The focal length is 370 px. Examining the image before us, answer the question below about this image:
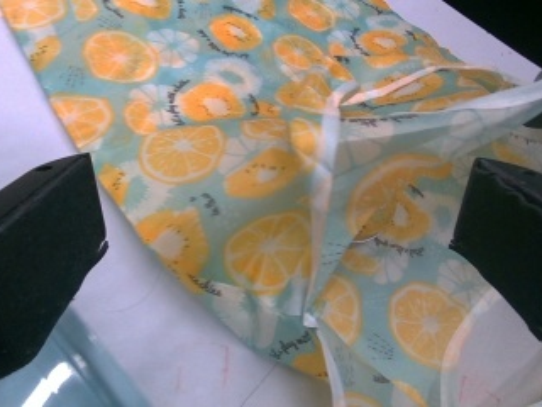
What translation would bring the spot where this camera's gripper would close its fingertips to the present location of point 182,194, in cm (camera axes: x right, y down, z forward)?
(-4.7, 0.0, 8.4)

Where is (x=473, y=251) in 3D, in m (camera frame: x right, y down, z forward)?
(0.045, 0.011, 0.084)

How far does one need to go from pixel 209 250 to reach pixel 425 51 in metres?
0.32

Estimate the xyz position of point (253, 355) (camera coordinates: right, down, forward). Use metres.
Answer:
(-0.009, 0.078, 0.189)

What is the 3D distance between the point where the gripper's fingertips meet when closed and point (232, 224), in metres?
0.08

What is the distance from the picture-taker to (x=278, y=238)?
184 millimetres

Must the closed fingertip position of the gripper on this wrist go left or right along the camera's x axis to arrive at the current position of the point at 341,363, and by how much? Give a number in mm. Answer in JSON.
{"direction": "right", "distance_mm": 32}

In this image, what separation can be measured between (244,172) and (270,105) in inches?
4.32

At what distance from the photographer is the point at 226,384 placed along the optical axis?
0.585 feet

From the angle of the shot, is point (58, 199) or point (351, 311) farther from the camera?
point (351, 311)

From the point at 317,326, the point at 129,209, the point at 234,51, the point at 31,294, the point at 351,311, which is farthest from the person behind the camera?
the point at 234,51

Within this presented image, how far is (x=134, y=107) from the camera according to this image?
24.3 cm

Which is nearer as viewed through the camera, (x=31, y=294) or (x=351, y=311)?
(x=31, y=294)

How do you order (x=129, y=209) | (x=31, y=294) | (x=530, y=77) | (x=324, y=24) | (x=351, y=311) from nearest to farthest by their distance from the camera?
(x=31, y=294) → (x=129, y=209) → (x=351, y=311) → (x=324, y=24) → (x=530, y=77)

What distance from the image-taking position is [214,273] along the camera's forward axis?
0.603 feet

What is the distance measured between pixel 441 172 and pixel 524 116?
5.97 inches

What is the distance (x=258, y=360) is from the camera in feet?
0.62

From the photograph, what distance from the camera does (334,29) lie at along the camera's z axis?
36.5 cm

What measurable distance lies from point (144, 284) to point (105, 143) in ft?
0.30

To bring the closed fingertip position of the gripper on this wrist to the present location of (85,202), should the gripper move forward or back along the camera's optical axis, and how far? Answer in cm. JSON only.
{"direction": "back", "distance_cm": 3.0}

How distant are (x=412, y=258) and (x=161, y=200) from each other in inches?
6.55

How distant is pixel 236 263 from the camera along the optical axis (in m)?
0.18

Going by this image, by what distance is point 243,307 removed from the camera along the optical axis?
18.6 centimetres

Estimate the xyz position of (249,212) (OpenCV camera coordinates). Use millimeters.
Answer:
(-11, 5, 184)

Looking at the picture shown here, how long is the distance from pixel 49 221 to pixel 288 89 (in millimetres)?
260

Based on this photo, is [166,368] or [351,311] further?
[351,311]

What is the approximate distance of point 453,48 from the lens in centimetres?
41.6
